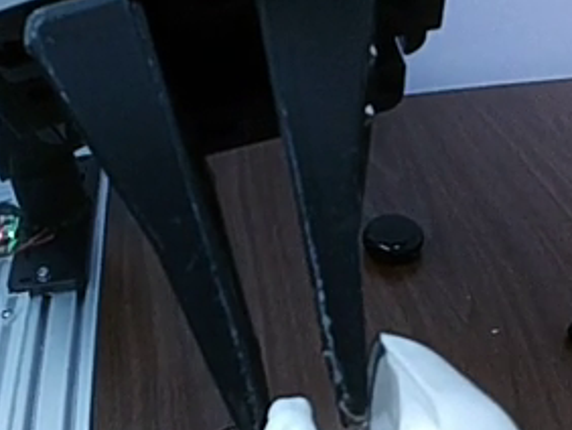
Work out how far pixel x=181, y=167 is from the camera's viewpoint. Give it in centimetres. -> 10.3cm.
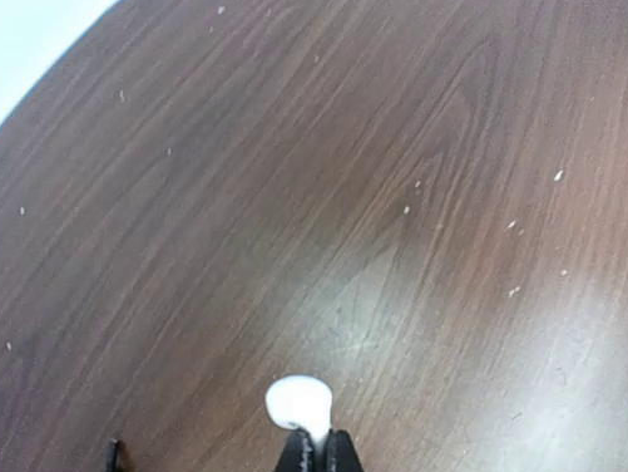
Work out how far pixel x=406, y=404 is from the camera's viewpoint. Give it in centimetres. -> 23.4cm.
